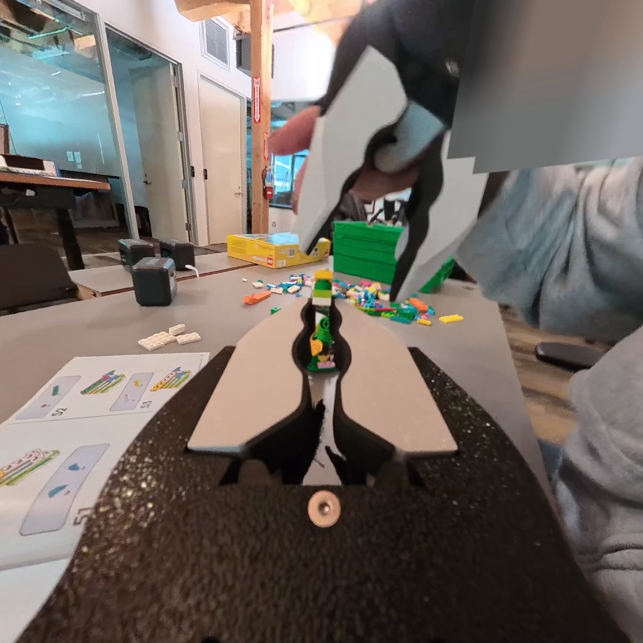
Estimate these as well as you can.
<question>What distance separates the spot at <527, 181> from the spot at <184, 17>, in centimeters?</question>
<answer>Approximately 539.5 centimeters</answer>
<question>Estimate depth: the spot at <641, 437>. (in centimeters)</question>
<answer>Approximately 14.1 centimeters</answer>
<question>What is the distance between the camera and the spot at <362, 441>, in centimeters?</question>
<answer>Approximately 6.8 centimeters</answer>
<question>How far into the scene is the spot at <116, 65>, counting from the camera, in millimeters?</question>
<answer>Approximately 3136 millimeters</answer>
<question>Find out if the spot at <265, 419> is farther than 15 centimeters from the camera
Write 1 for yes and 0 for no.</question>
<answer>0</answer>
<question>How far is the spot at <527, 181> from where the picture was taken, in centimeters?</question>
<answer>Approximately 21.7 centimeters</answer>
